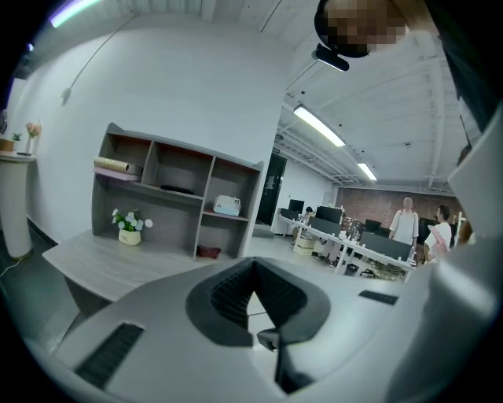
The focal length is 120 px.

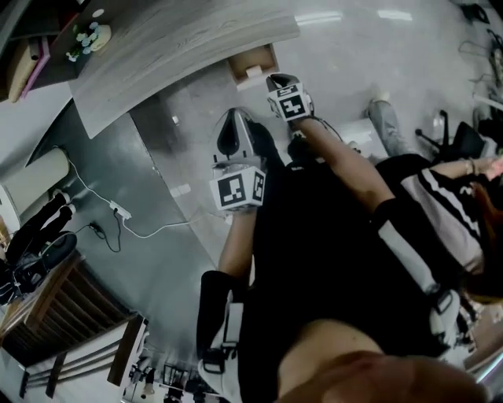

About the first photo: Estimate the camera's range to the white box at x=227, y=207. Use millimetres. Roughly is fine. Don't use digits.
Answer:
five hundred ninety-seven millimetres
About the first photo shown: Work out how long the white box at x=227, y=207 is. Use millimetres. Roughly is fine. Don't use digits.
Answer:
one hundred forty-two millimetres
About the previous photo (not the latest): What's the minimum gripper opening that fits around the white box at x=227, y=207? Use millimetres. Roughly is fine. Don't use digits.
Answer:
ninety-eight millimetres
